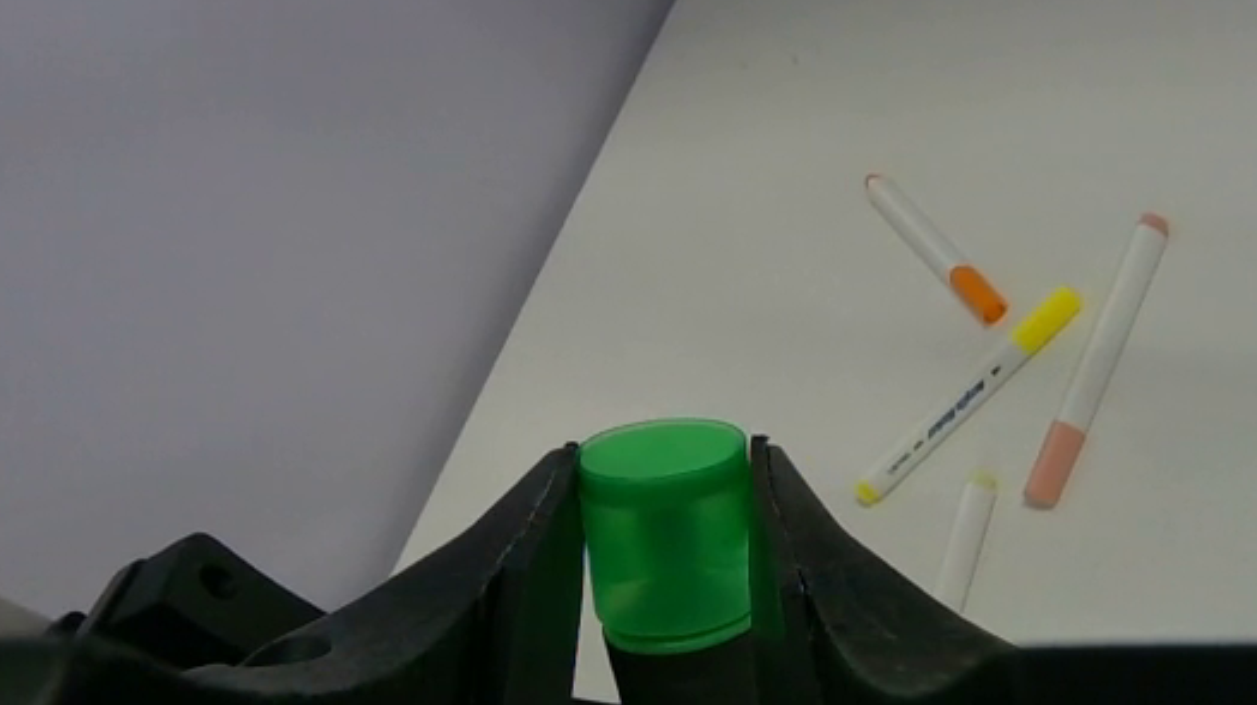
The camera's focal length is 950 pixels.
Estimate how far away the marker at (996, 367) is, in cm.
38.6
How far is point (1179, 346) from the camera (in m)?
0.34
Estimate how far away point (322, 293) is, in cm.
64.0
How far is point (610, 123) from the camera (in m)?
0.77
